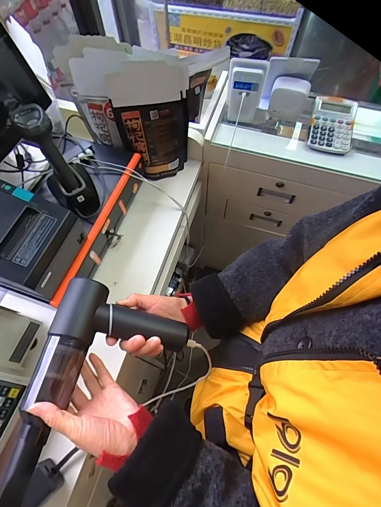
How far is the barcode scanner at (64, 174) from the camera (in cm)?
58.0
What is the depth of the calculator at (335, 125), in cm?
70.3
